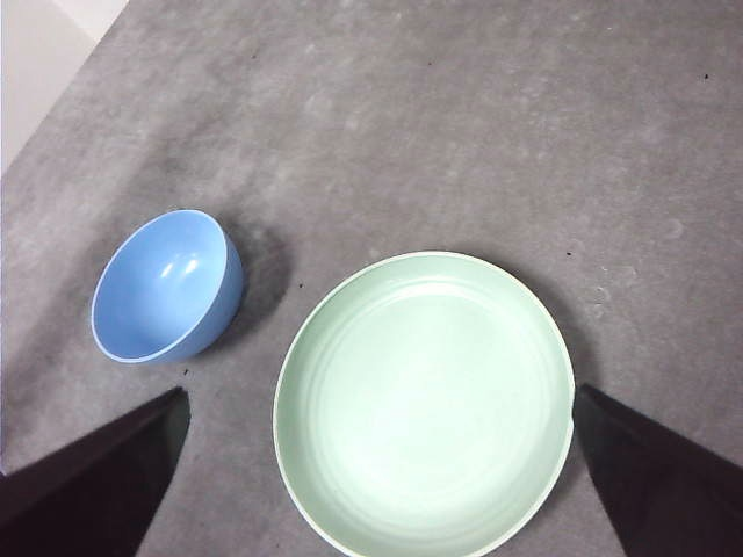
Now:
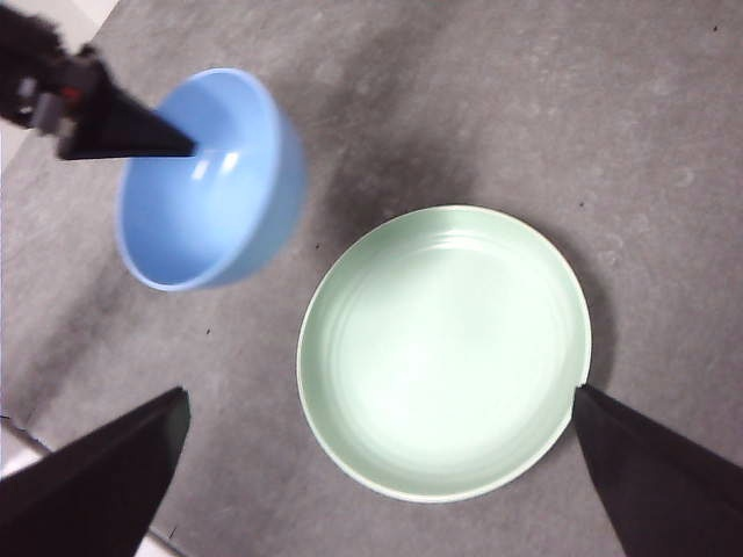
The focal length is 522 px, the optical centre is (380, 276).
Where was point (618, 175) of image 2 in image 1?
[606, 225]
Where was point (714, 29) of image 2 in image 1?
[705, 77]
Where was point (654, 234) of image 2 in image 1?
[642, 289]
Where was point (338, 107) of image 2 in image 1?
[326, 141]
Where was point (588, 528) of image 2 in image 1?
out of view
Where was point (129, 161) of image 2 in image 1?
moved
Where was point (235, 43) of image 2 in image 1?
[225, 72]
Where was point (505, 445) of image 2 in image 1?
[486, 509]
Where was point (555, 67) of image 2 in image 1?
[544, 110]
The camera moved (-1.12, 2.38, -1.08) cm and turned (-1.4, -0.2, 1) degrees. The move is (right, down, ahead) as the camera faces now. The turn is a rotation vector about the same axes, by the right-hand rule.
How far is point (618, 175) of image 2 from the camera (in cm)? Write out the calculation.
Same point in image 1: (606, 225)
Lens distortion: small
Corrected for the turn = (606, 225) rotated by (1.4, 0.2, -1) degrees = (608, 208)
Shift in y = 208 - 175 = 33 px
Pixels from centre = 208 - 276 = -68 px
Depth = (focal length · move down - pixels from centre · move ahead) / shift = (522 · 2.38 - (-68) · (-1.08)) / 33 = (1242.36 - 73.44) / 33 = 1168.92 / 33 = 35.4 cm
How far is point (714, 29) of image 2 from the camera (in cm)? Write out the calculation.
Same point in image 1: (705, 77)
Lens distortion: small
Corrected for the turn = (705, 77) rotated by (1.4, 0.2, -1) degrees = (707, 56)
Shift in y = 56 - 29 = 27 px
Pixels from centre = 56 - 276 = -220 px
Depth = (focal length · move down - pixels from centre · move ahead) / shift = (522 · 2.38 - (-220) · (-1.08)) / 27 = (1242.36 - 237.6) / 27 = 1004.76 / 27 = 37.2 cm
